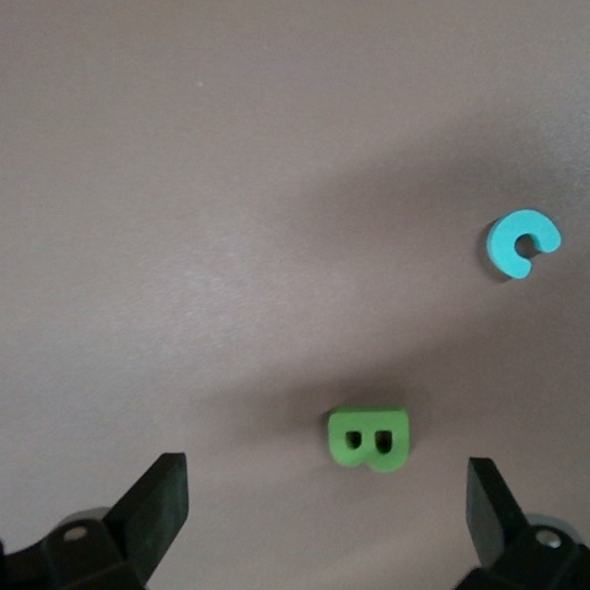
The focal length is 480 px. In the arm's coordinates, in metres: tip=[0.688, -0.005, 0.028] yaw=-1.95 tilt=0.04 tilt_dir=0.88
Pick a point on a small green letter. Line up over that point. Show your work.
Small green letter: at (366, 435)
Where the gripper would land: (333, 454)
Offset right in the picture ≈ 0.013 m
Offset up in the picture ≈ 0.008 m
Picture right, in the arm's axes = (cos(yaw), sin(yaw)) = (cos(-1.95), sin(-1.95)) = (-0.370, -0.929)
Picture up, in the arm's axes = (-sin(yaw), cos(yaw)) = (0.929, -0.370)
Move = offset right × picture right + offset up × picture up = 0.013 × (-0.370, -0.929) + 0.008 × (0.929, -0.370) = (0.003, -0.015) m
Target = tip + move = (0.688, -0.005) + (0.003, -0.015) = (0.691, -0.020) m
Distance to move = √(0.003² + (-0.015)²) = 0.015 m
Lined up before moving (within 0.02 m)? 0.015 < 0.02, so yes
